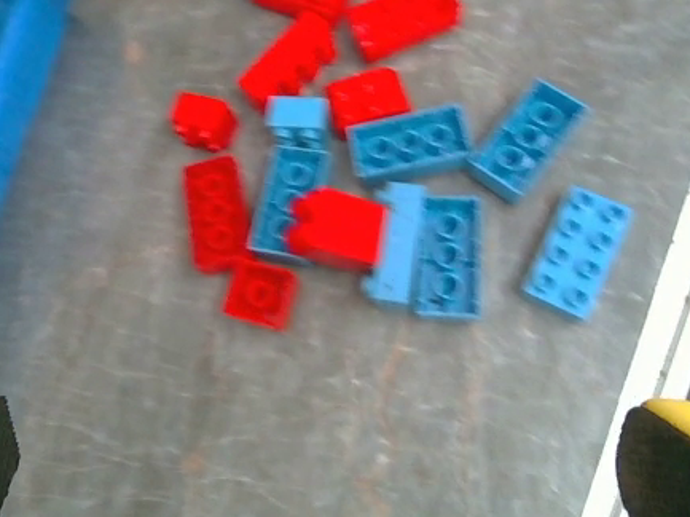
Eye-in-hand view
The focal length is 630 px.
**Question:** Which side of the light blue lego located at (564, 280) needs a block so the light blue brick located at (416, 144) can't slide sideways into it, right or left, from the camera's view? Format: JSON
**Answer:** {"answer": "left"}

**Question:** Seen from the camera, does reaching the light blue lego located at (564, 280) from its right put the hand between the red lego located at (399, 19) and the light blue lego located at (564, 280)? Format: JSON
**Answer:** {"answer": "no"}

